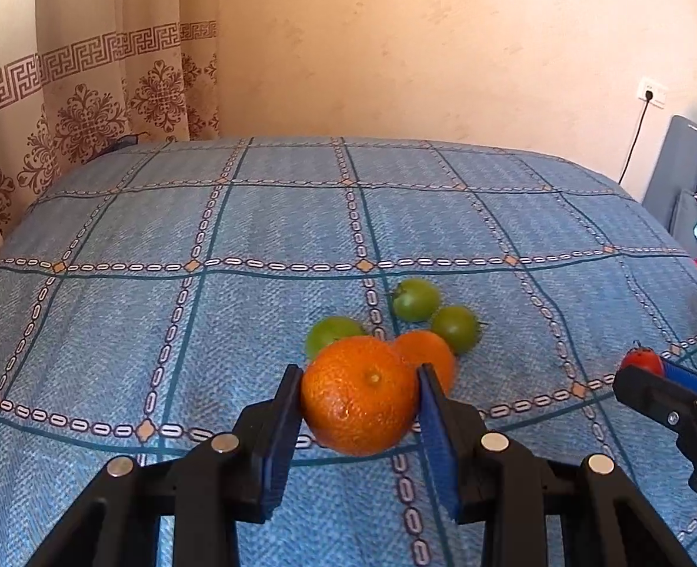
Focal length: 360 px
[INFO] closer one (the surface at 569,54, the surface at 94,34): surface at 94,34
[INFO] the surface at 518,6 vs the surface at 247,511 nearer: surface at 247,511
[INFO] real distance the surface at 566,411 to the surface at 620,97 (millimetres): 1359
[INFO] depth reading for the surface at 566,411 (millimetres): 180
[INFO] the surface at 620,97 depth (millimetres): 910
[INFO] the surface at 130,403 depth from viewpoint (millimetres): 163
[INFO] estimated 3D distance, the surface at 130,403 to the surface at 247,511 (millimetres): 140
